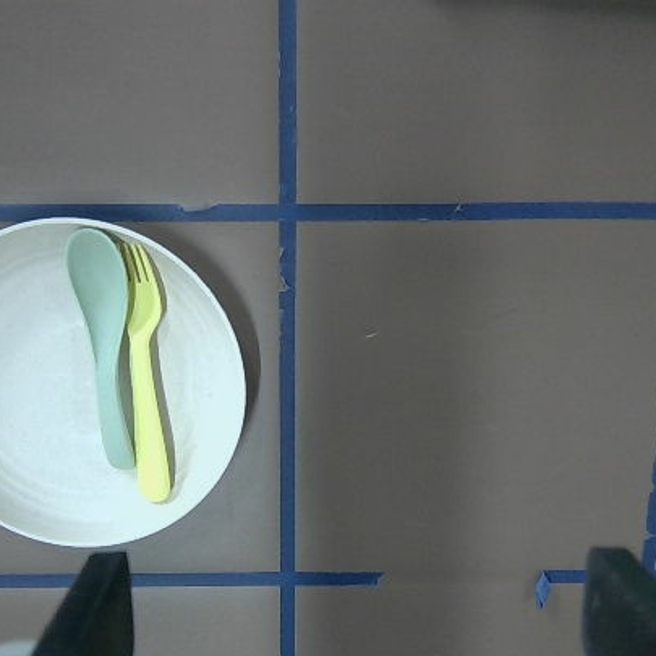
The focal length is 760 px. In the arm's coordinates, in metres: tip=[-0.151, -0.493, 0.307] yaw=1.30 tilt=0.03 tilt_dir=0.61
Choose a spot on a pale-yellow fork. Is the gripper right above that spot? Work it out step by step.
Pale-yellow fork: at (146, 391)
Going straight down, the gripper lands at: (318, 334)
Error right in the picture ≈ -0.104 m
Error up in the picture ≈ -0.030 m
Picture right, in the arm's axes = (cos(yaw), sin(yaw)) = (cos(1.30), sin(1.30)) = (0.267, 0.964)
Picture up, in the arm's axes = (-sin(yaw), cos(yaw)) = (-0.964, 0.267)
Move = error right × picture right + error up × picture up = -0.104 × (0.267, 0.964) + (-0.030) × (-0.964, 0.267) = (0.001, -0.108) m
Target = tip + move = (-0.151, -0.493) + (0.001, -0.108) = (-0.150, -0.601) m
Distance to move = √(0.001² + (-0.108)²) = 0.108 m
Lined up (within 0.02 m)? 0.108 ≥ 0.02, so no
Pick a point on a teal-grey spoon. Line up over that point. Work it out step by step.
Teal-grey spoon: at (106, 347)
Going straight down, the gripper lands at: (318, 334)
Error right in the picture ≈ -0.125 m
Error up in the picture ≈ -0.002 m
Picture right, in the arm's axes = (cos(yaw), sin(yaw)) = (cos(1.30), sin(1.30)) = (0.267, 0.964)
Picture up, in the arm's axes = (-sin(yaw), cos(yaw)) = (-0.964, 0.267)
Move = error right × picture right + error up × picture up = -0.125 × (0.267, 0.964) + (-0.002) × (-0.964, 0.267) = (-0.031, -0.121) m
Target = tip + move = (-0.151, -0.493) + (-0.031, -0.121) = (-0.182, -0.614) m
Distance to move = √((-0.031)² + (-0.121)²) = 0.125 m
Lined up to begin with (within 0.02 m)? 0.125 ≥ 0.02, so no
